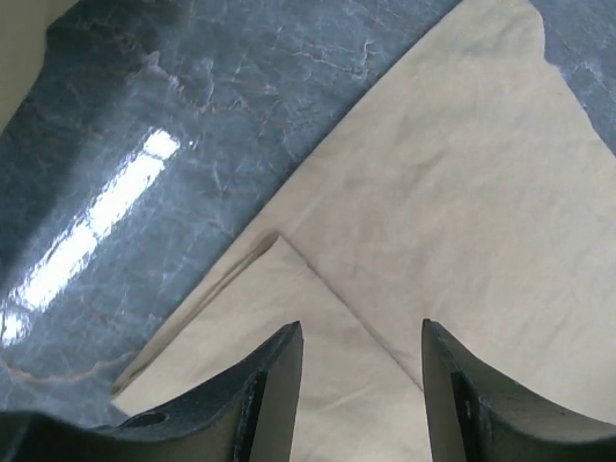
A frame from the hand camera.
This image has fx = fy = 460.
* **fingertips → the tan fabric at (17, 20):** 14.9 cm
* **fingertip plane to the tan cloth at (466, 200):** 14.1 cm
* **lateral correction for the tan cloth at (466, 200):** 6.6 cm right
